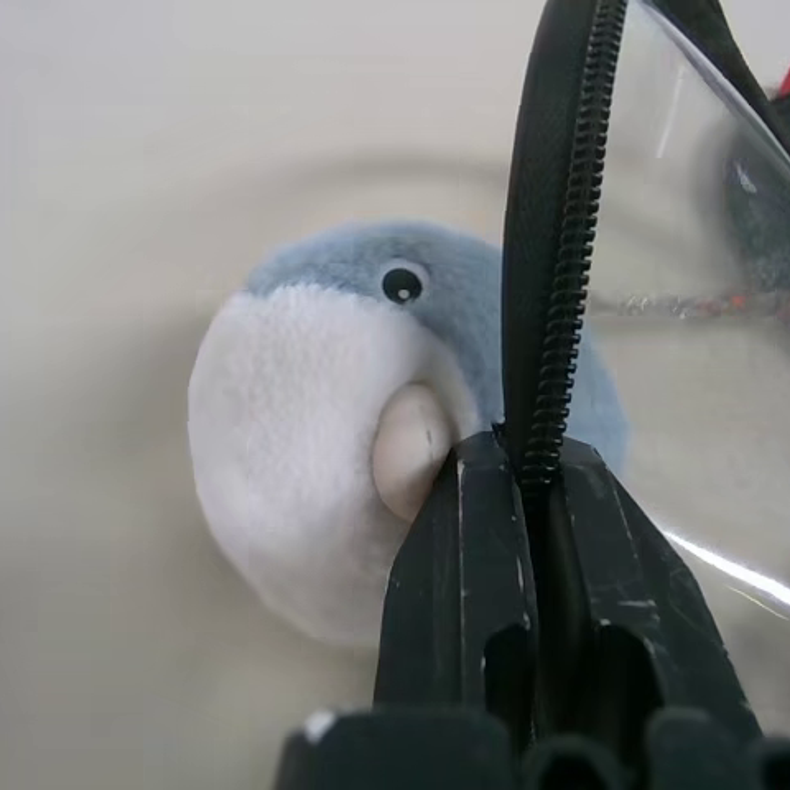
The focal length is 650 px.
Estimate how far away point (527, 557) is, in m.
0.066
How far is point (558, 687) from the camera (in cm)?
6.5
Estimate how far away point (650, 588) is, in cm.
6.3
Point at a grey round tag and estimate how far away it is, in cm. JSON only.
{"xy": [328, 471], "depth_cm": 9.3}
